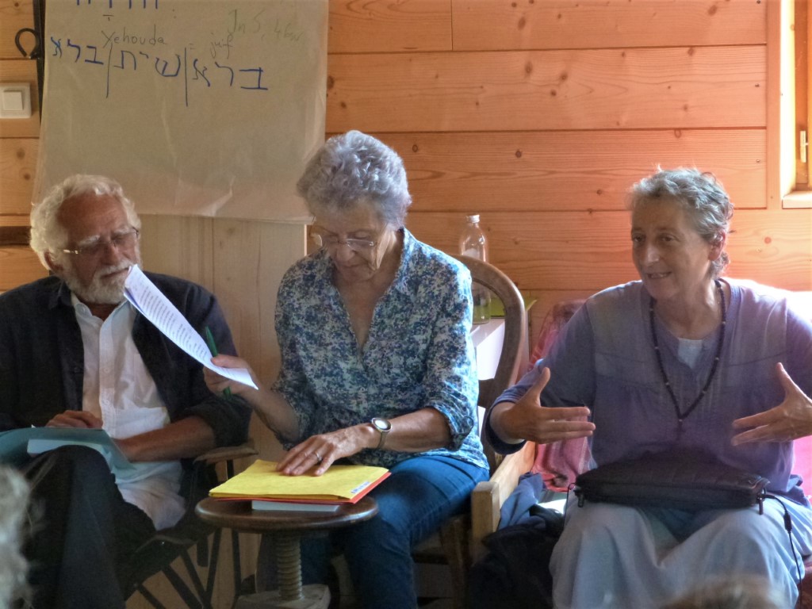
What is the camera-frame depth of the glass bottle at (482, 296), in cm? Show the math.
Edge pixels: (468, 215), (482, 322)
Actual span across the view ~ 23.0 cm
Span in pixels = sqrt((482 - 468)**2 + (322 - 215)**2) = 108 px
Focal length ~ 2330 px
Distance = focal length * actual span / span in pixels = 2330 * 23.0 / 108 = 496.2 cm
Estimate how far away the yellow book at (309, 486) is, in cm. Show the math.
Edge pixels: (209, 494), (390, 474)
Actual span across the view ~ 31.3 cm
Span in pixels = sqrt((390 - 209)**2 + (494 - 474)**2) = 182 px
Distance = focal length * actual span / span in pixels = 2330 * 31.3 / 182 = 400.7 cm
